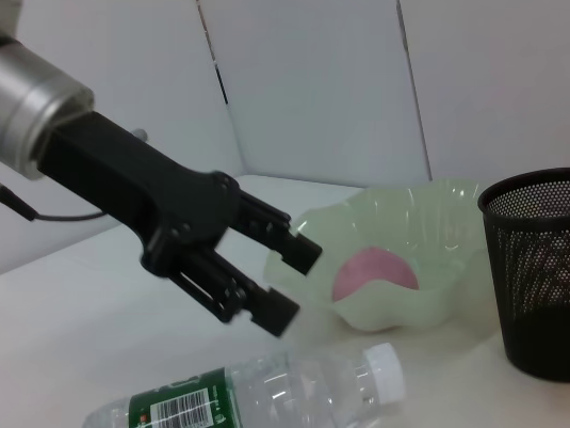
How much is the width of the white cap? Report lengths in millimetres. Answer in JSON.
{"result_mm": 16}
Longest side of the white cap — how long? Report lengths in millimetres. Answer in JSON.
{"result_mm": 31}
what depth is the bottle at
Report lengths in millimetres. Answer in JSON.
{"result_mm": 358}
